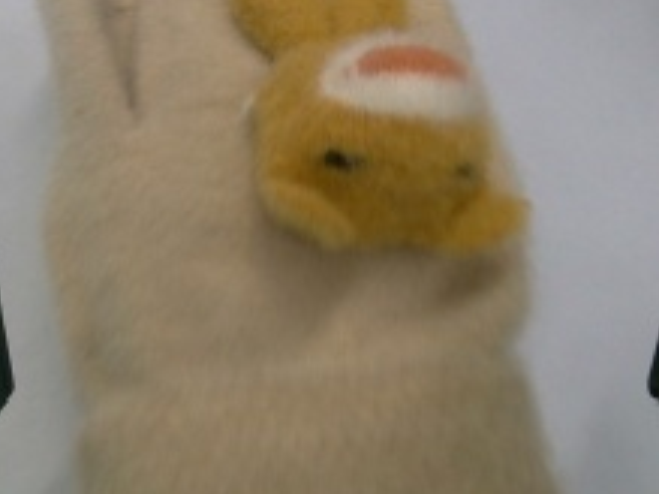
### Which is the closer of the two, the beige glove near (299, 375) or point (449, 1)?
The beige glove near (299, 375)

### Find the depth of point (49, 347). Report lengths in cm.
13.7 cm

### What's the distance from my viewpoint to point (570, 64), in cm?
19.1 cm

